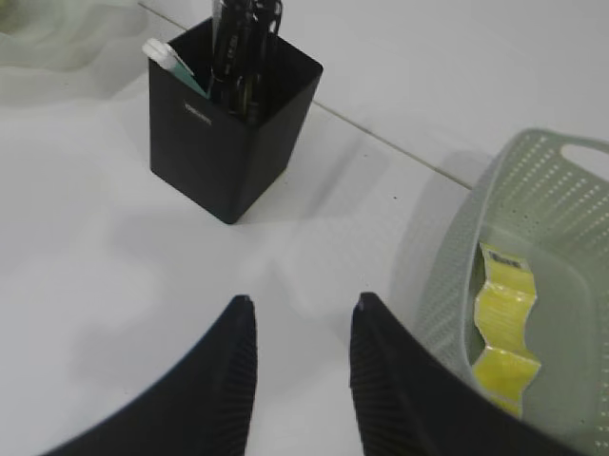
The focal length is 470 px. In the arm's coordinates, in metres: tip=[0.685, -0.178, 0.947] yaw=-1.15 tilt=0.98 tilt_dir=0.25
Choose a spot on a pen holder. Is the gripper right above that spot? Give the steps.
Pen holder: at (221, 161)
Where the gripper would land: (221, 405)
Gap right in the image ≈ -0.016 m
Gap up in the image ≈ 0.126 m
Image right, in the arm's axes = (cos(yaw), sin(yaw)) = (cos(-1.15), sin(-1.15)) = (0.408, -0.913)
Image up, in the arm's axes = (-sin(yaw), cos(yaw)) = (0.913, 0.408)
Move = gap right × image right + gap up × image up = -0.016 × (0.408, -0.913) + 0.126 × (0.913, 0.408) = (0.109, 0.066) m
New position = tip + move = (0.685, -0.178) + (0.109, 0.066) = (0.794, -0.112) m
Length of the move = √(0.109² + 0.066²) = 0.127 m
Lined up (within 0.02 m)? 0.127 ≥ 0.02, so no
